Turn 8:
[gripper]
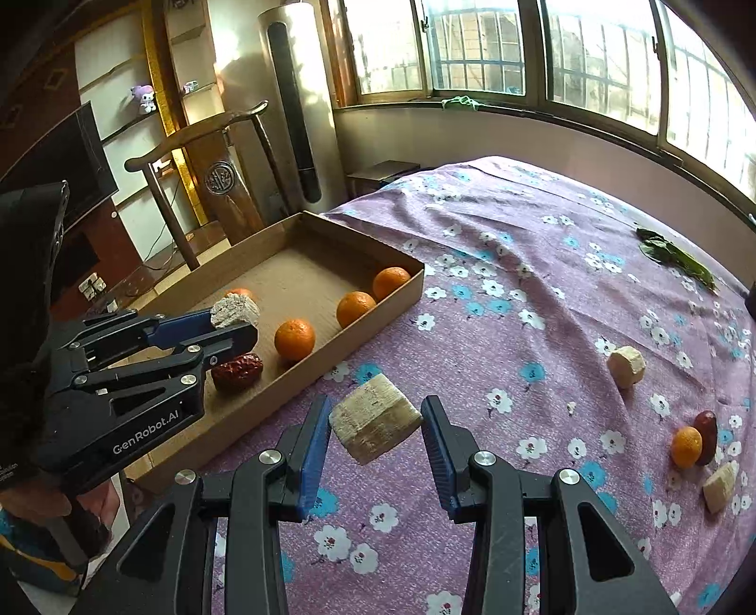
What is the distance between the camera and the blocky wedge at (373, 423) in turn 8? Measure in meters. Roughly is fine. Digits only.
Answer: 0.10
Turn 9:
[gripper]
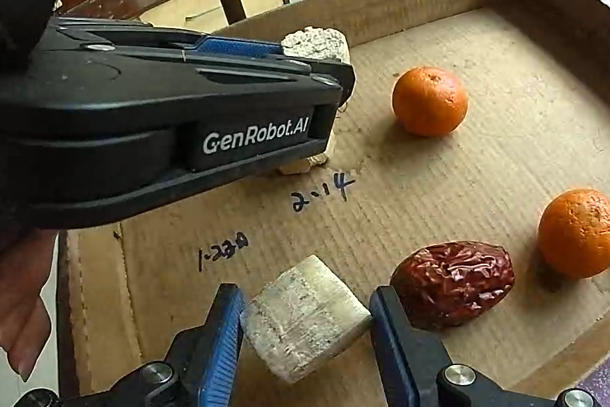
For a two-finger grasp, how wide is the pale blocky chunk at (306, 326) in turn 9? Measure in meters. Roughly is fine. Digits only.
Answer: 0.03
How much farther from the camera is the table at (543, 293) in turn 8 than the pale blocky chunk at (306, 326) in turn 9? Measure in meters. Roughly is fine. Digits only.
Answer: 0.14
